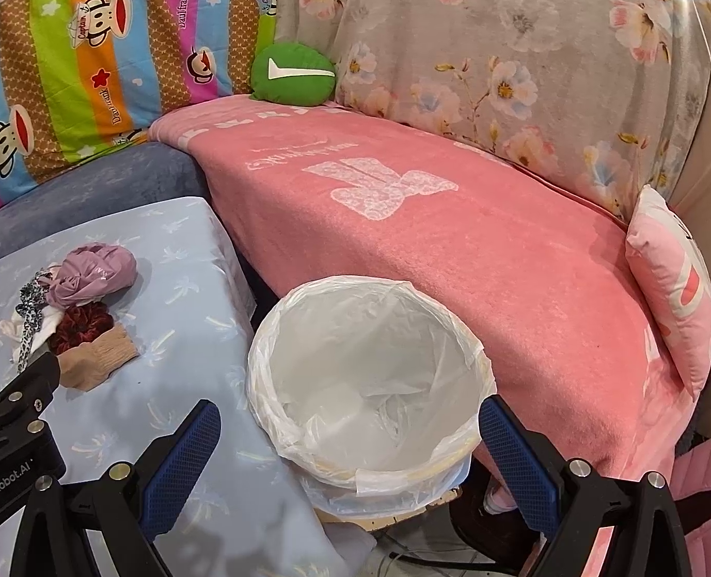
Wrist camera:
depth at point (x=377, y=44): 87.0 cm.
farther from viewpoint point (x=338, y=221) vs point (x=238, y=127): Point (x=238, y=127).
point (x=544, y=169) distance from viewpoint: 76.0 cm.
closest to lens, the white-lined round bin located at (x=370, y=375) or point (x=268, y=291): The white-lined round bin located at (x=370, y=375).
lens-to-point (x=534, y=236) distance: 49.5 cm.
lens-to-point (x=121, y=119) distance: 74.3 cm.
